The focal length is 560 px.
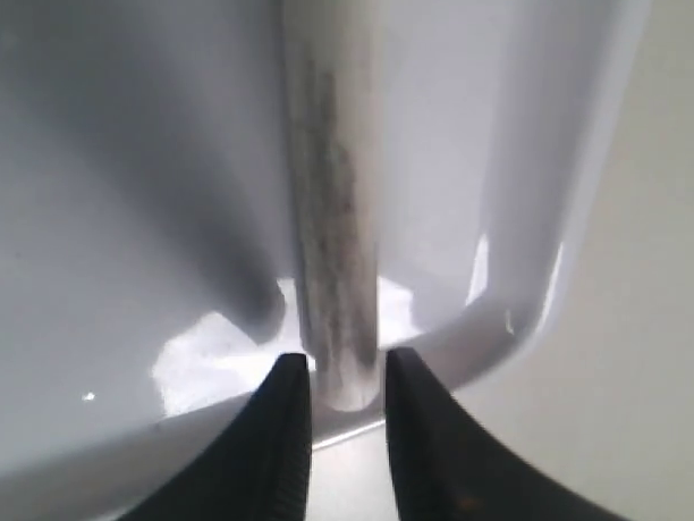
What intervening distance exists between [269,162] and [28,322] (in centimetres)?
5.3

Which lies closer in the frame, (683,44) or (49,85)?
(49,85)

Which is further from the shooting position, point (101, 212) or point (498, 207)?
point (498, 207)

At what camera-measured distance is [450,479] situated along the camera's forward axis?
72mm

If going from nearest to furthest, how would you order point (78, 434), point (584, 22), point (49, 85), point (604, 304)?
point (49, 85)
point (584, 22)
point (78, 434)
point (604, 304)

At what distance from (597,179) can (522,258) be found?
2.5cm

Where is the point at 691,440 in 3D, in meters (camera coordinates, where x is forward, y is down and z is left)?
(0.277, 0.087, -0.166)

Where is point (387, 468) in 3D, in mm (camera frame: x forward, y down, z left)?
(184, 67, -13)

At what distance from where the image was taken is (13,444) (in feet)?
0.393

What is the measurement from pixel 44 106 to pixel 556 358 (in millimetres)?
159

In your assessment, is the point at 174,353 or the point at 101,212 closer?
the point at 101,212

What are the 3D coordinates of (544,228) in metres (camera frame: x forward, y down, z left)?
(0.138, -0.008, -0.048)

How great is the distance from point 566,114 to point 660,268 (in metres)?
0.079

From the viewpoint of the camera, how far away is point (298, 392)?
0.099 metres

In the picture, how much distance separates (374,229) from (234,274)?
3.0 cm

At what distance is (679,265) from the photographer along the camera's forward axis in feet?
0.566

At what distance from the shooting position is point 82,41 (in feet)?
0.249

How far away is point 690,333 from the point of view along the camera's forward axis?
8.06 inches

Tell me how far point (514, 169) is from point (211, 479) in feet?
0.282

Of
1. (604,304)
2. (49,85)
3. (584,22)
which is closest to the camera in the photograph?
(49,85)

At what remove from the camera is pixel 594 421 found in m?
0.222

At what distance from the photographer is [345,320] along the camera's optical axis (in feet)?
0.386

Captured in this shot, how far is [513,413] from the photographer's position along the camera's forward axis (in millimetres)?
193
